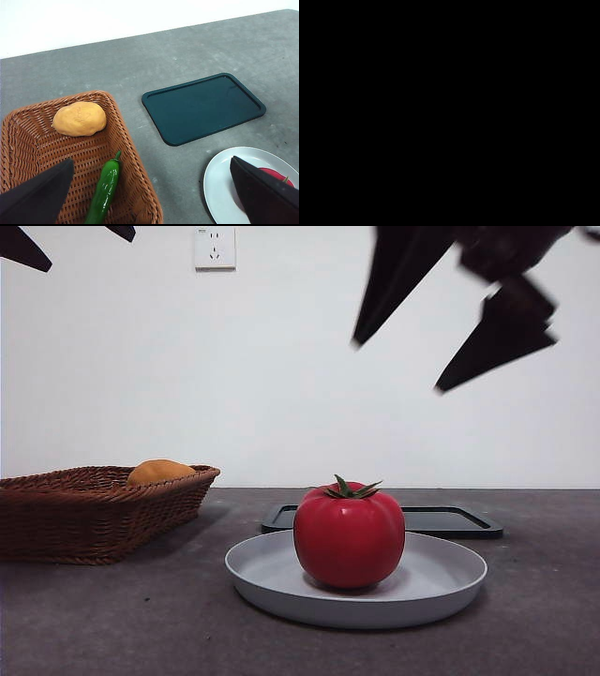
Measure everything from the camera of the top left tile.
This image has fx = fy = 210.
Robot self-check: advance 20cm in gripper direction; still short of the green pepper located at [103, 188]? no
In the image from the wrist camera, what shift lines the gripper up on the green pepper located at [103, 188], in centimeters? 7.7cm to the left, 15.4cm down
